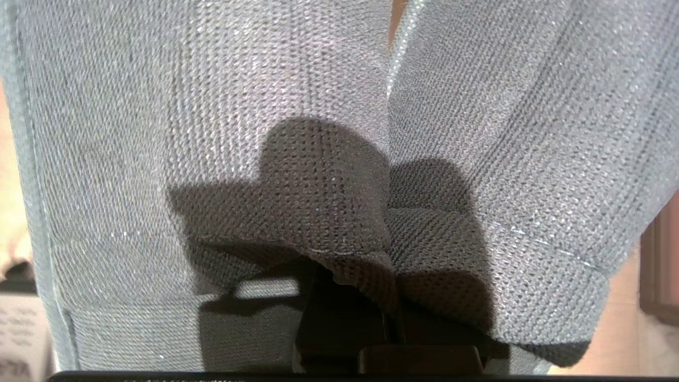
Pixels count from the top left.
How far into the scene is the surface at x=604, y=353, counting from the camera? Reply in plain English.
The distance from the camera to the surface at x=604, y=353 is 23 inches.
Tell me if the surface at x=653, y=358 is beyond 10 inches from the camera. Reply YES or NO.
YES
At what distance from the camera does the surface at x=663, y=298 appear? Reply in plain English.
From the viewpoint of this photo, the surface at x=663, y=298 is 22 inches away.
Depth reading at the surface at x=653, y=299? Reply in plain English.
The surface at x=653, y=299 appears at a camera distance of 23 inches.
In three-dimensional space, how far apart are the surface at x=653, y=358 and the surface at x=652, y=341? Reply in plain English.
The distance of the surface at x=653, y=358 from the surface at x=652, y=341 is about 1 inch.
Where along the depth axis is the surface at x=652, y=341, counting from the camera? Reply in plain English.
The z-distance from the camera to the surface at x=652, y=341 is 23 inches.
how far is it the surface at x=604, y=353 to the surface at x=663, y=298
Reply in plain English.
The Euclidean distance from the surface at x=604, y=353 to the surface at x=663, y=298 measures 5 inches.
